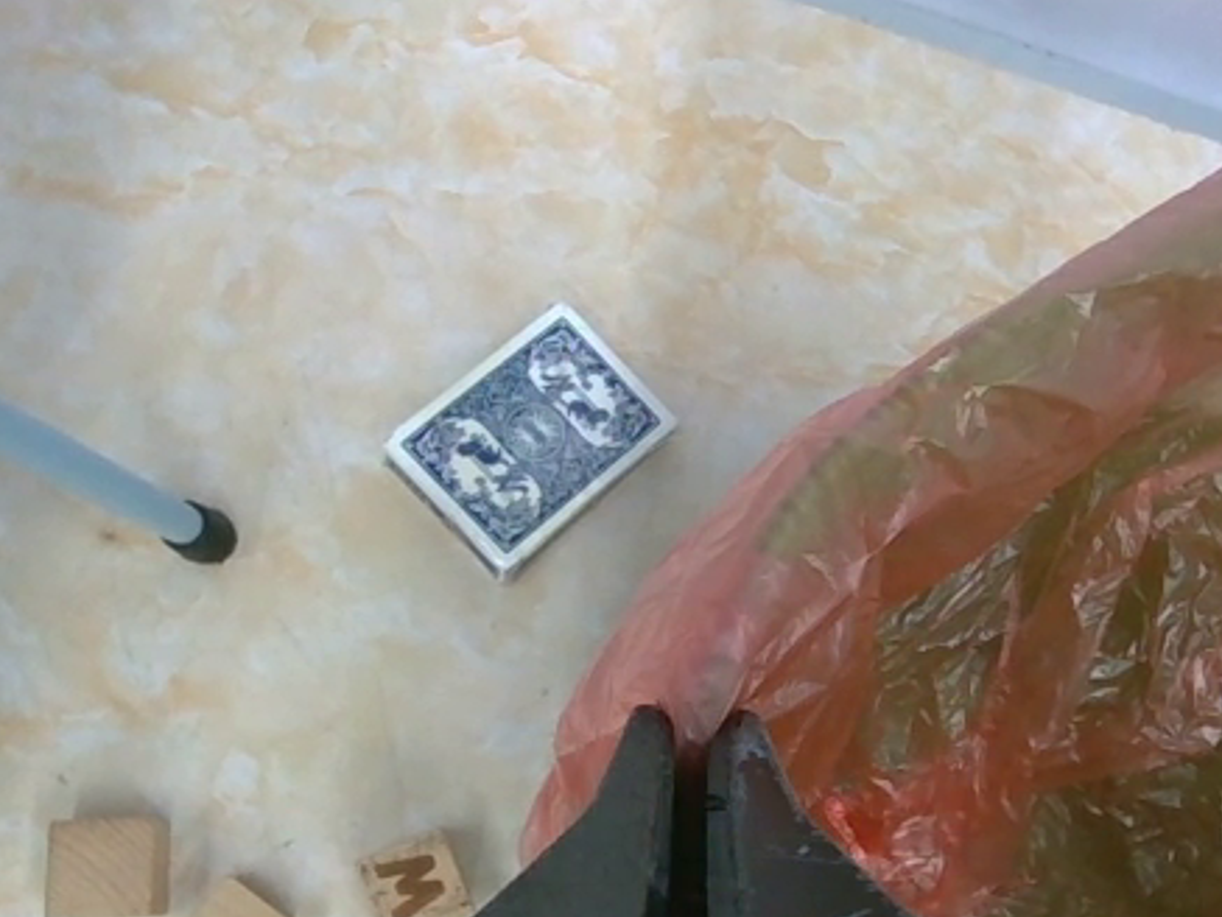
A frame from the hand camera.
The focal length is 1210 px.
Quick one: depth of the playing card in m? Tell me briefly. Approximately 0.445 m.
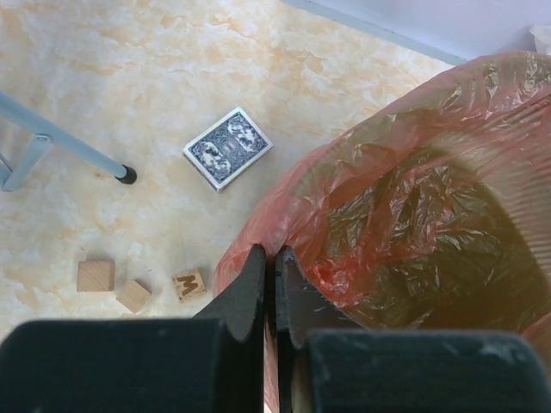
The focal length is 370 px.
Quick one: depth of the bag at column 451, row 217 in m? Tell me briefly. Approximately 0.279 m.
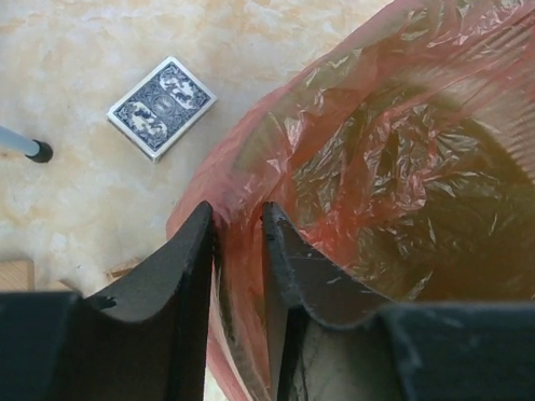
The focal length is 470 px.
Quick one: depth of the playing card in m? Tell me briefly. Approximately 0.449 m.
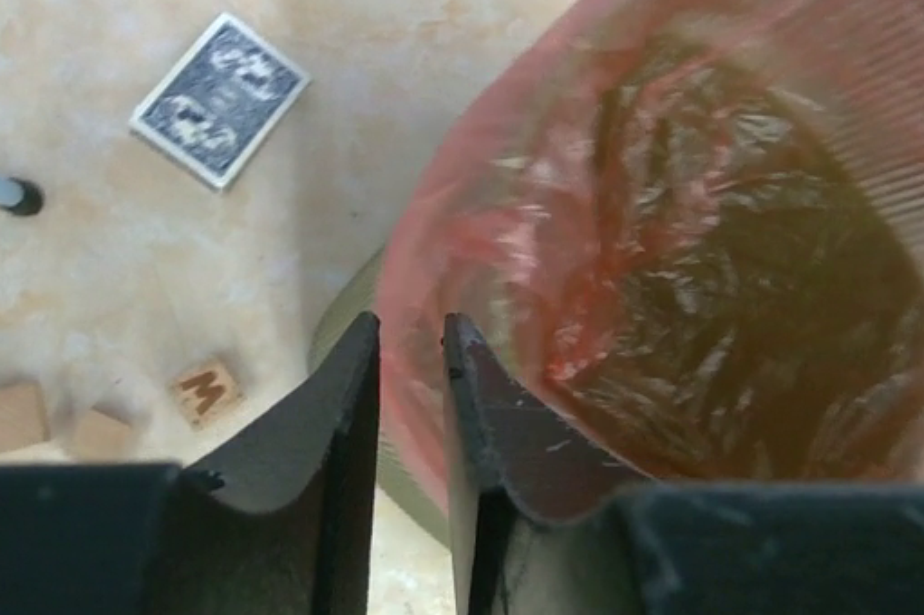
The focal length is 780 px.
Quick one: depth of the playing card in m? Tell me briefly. Approximately 0.449 m.
